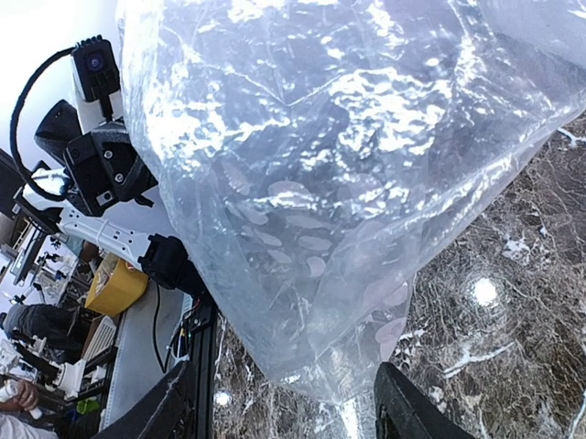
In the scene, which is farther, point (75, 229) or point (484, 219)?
point (75, 229)

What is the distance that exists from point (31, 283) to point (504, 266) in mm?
3905

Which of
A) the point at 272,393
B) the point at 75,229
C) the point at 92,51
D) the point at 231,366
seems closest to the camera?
the point at 92,51

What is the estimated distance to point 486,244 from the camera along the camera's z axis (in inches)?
10.96

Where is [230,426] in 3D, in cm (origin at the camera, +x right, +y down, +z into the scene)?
(-7.6, 29.1, 37.3)

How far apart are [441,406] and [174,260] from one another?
475 millimetres

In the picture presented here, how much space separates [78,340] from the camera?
7.827ft

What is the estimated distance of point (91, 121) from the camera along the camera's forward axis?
0.750 feet

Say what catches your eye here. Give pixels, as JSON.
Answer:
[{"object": "dotted bag", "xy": [320, 182]}]

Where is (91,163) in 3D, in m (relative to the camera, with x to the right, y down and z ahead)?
(-0.159, -0.047, 0.223)

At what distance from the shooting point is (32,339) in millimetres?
2020

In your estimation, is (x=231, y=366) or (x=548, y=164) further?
(x=231, y=366)

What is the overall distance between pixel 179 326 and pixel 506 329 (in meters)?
0.592

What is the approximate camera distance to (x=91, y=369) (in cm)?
85.6

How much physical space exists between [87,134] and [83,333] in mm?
3108

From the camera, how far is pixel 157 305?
749 mm

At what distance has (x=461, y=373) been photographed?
0.229m

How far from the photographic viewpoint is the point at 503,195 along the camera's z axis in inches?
11.41
